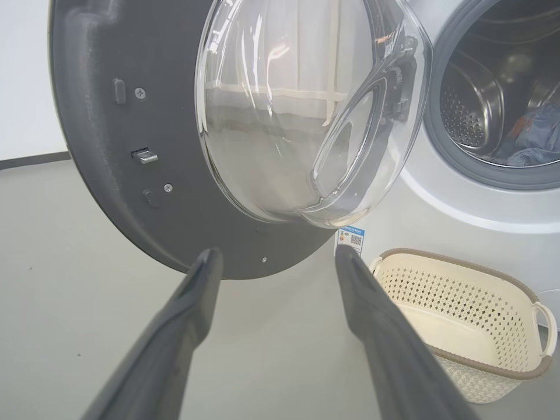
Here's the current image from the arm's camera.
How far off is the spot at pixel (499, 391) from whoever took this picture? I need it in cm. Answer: 38.9 centimeters
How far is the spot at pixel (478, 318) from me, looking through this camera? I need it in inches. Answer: 21.8 inches
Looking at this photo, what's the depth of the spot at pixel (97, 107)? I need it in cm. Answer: 16.8 centimeters
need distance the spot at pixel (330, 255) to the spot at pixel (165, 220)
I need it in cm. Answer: 60.2 centimeters
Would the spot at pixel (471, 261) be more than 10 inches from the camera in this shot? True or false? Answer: true
